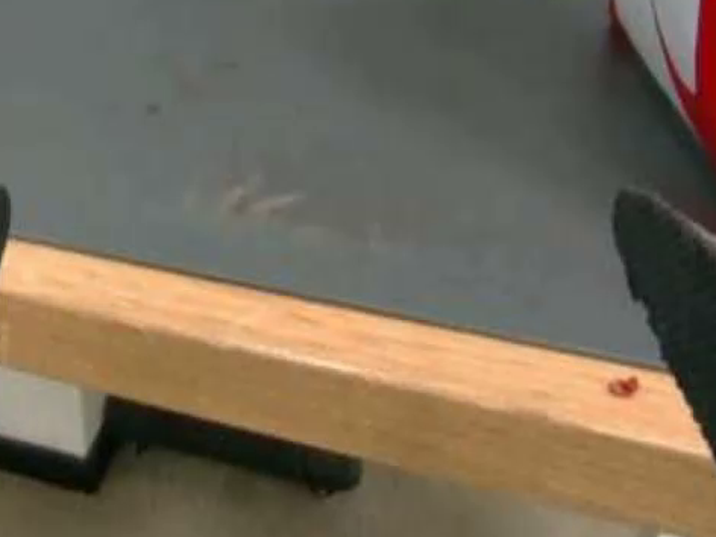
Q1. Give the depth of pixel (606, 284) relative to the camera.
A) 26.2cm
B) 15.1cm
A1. A) 26.2cm

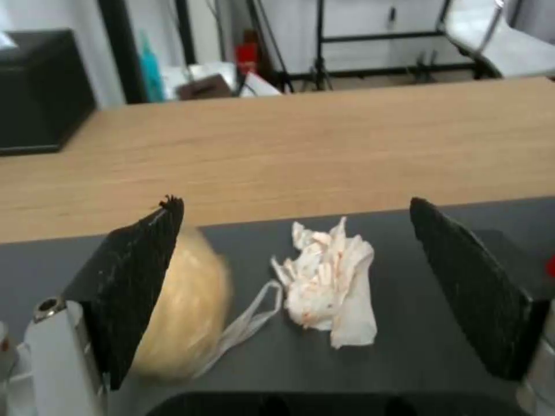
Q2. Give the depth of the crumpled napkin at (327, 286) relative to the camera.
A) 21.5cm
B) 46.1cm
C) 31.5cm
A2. A) 21.5cm

